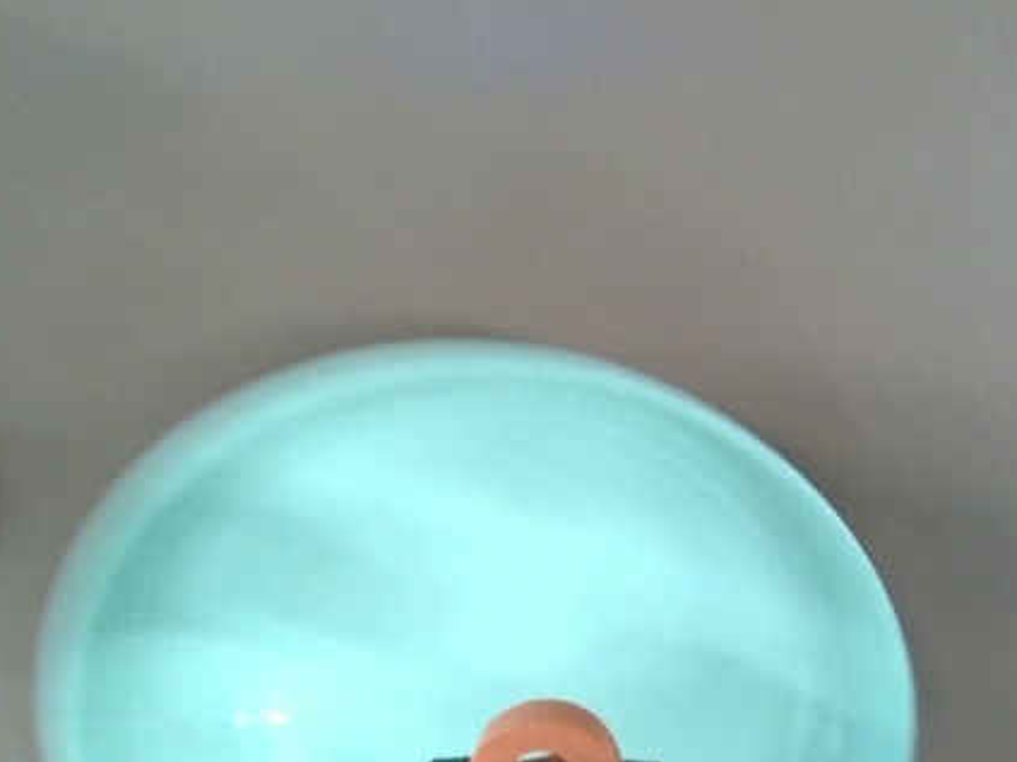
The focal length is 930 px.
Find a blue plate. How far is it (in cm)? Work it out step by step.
Position in the image: (395, 544)
Opposite edges: (43, 632), (894, 624)
Span in the image = sqrt((894 - 43)^2 + (632 - 624)^2) = 851 px
Real span: about 20.7 cm
Distance from the camera = focal length * real span / span in the image = 930 * 20.7 / 851 = 22.6 cm
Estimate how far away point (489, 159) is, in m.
0.195
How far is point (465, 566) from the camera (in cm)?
22.0
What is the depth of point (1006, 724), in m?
0.244
